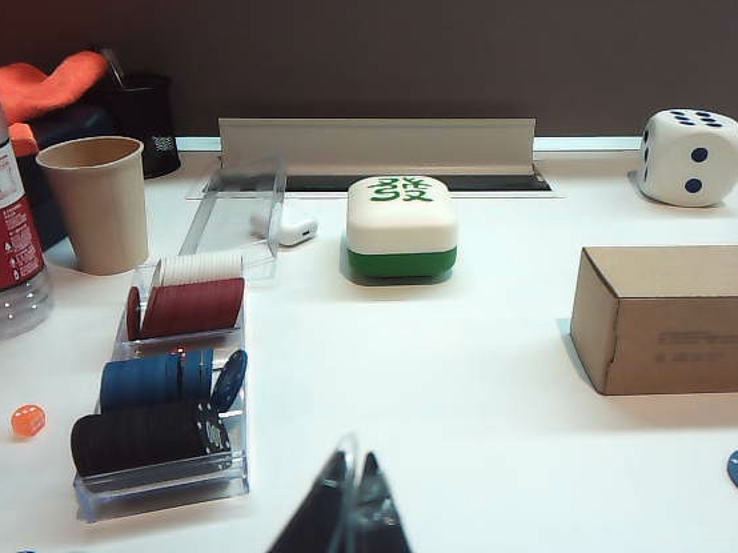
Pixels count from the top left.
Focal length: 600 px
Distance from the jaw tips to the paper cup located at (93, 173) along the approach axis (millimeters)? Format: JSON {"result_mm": 346}
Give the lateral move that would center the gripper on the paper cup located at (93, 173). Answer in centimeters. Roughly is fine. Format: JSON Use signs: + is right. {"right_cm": -23}
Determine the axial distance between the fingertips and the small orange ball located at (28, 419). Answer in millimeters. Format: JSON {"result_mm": 172}
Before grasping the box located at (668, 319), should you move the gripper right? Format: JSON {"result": true}
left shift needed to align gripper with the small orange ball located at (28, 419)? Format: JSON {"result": true}
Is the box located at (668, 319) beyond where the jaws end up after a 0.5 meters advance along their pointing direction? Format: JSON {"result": false}
